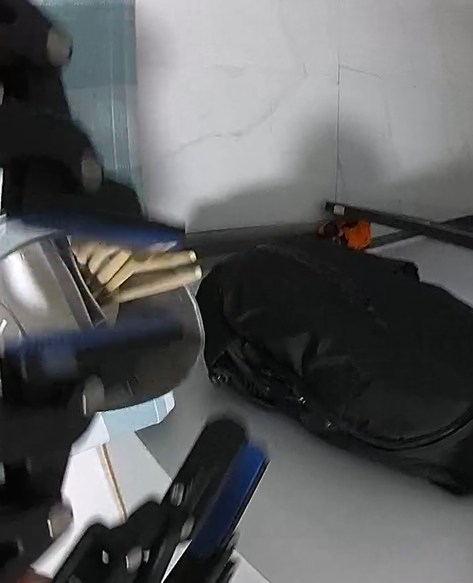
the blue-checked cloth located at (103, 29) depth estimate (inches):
10.7
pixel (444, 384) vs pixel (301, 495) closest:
pixel (444, 384)
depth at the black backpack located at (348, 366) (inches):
14.5
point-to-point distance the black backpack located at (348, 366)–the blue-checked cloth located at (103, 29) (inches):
14.6
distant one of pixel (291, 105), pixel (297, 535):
pixel (291, 105)
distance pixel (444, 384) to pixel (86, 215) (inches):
13.5
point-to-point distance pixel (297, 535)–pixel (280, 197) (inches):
32.2
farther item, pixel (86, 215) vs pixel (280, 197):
pixel (280, 197)
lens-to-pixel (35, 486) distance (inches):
2.6
